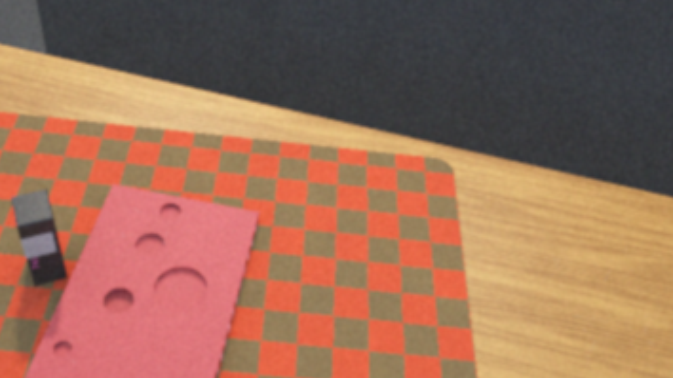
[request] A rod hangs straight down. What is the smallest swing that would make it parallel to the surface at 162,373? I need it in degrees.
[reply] 90
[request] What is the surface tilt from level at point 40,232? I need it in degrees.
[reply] 89
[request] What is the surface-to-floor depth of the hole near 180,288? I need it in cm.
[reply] 0.4
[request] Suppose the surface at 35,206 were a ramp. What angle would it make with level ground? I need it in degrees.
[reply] 0
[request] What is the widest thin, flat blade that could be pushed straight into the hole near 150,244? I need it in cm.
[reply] 2.2
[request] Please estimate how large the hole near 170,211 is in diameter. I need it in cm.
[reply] 1.7
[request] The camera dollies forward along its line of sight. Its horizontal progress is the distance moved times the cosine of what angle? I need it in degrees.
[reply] 49
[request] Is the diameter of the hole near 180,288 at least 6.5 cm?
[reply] No
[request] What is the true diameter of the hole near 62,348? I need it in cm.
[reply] 1.2
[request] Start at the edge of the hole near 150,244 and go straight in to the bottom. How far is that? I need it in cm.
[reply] 0.5
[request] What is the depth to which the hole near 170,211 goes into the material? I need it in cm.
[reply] 0.5
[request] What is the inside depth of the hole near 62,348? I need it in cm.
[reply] 0.4
